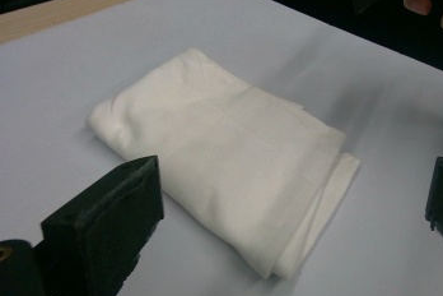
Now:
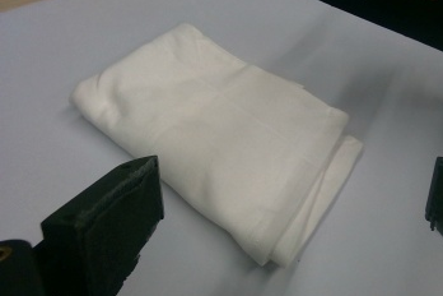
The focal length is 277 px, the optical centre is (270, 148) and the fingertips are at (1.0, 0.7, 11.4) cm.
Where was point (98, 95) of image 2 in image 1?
[112, 117]
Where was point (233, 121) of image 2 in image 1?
[238, 141]
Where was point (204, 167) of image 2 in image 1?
[211, 186]
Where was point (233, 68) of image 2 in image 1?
[237, 90]
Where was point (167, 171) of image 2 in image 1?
[176, 189]
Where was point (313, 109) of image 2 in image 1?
[312, 128]
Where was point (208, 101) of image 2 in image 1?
[214, 122]
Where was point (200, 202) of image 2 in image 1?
[207, 218]
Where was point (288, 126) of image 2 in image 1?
[288, 146]
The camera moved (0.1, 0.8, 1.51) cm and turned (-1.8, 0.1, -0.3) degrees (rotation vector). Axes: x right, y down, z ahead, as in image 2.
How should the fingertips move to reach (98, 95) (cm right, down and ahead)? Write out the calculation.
Same point in image 1: (112, 117)
Lens distortion: small
Corrected for the turn = (112, 117) rotated by (1.8, -0.1, 0.3) degrees = (111, 107)
Shift in x = 111 - 98 = 13 px
Pixels from centre = 111 - 270 = -159 px
Depth = (focal length · move right - pixels from centre · move ahead) / shift = (277 · 0.1 - (-159) · 1.51) / 13 = (27.7 - (-240.09)) / 13 = 267.79 / 13 = 20.6 cm
Right of the camera = (x - centre x) · depth / focal length = (98 - 270) · 20.6 / 277 = -12.8 cm
Down from the camera = (y - centre y) · depth / focal length = (95 - 148) · 20.6 / 277 = -3.9 cm
From the fingertips = (right, down, depth) - fingertips = (-12.8, -3.9, 20.6) - (1.0, 0.7, 11.4) = (-13.8, -4.6, 9.2) cm
Would closing now pinch that exact spot? no
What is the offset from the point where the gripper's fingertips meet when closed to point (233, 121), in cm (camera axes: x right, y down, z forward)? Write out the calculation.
Same point in image 1: (238, 141)
Lens distortion: small
Corrected for the turn = (238, 141) rotated by (1.8, -0.1, 0.3) degrees = (238, 132)
Shift in y = 132 - 121 = 11 px
Pixels from centre = 132 - 148 = -16 px
Depth = (focal length · move down - pixels from centre · move ahead) / shift = (277 · 0.8 - (-16) · 1.51) / 11 = (221.6 - (-24.16)) / 11 = 245.76 / 11 = 22.3 cm
Right of the camera = (x - centre x) · depth / focal length = (233 - 270) · 22.3 / 277 = -3.0 cm
Down from the camera = (y - centre y) · depth / focal length = (121 - 148) · 22.3 / 277 = -2.2 cm
From the fingertips = (right, down, depth) - fingertips = (-3.0, -2.2, 22.3) - (1.0, 0.7, 11.4) = (-4.0, -2.9, 10.9) cm
Would closing now pinch that exact spot? no
